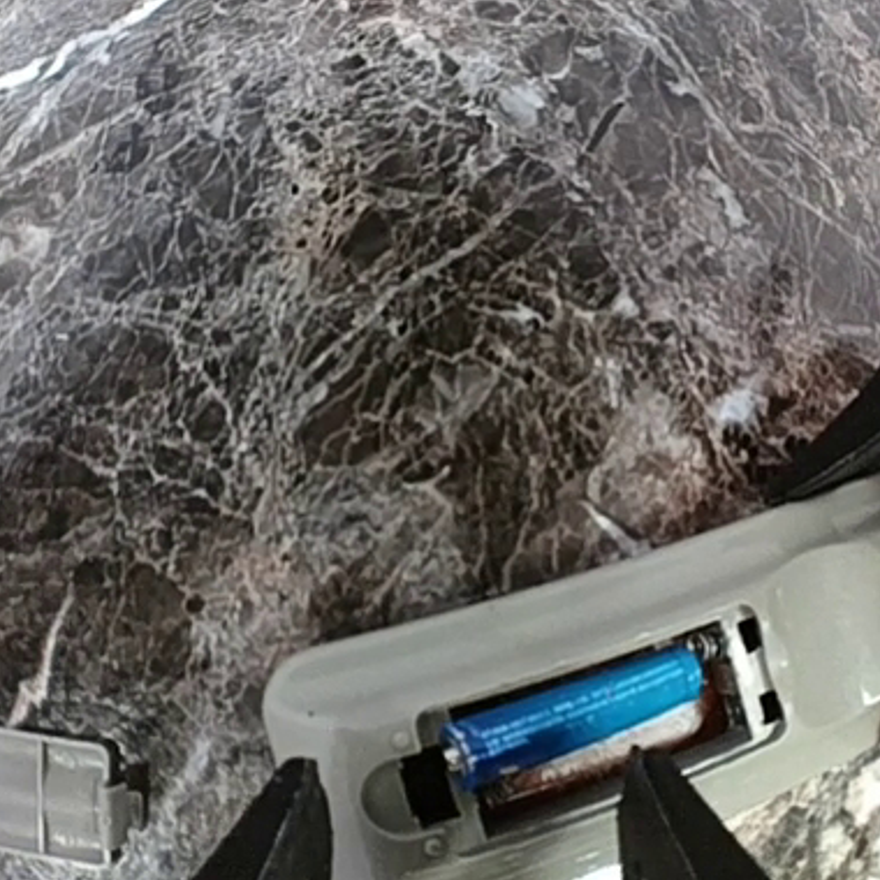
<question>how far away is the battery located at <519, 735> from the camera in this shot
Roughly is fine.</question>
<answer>4 inches</answer>
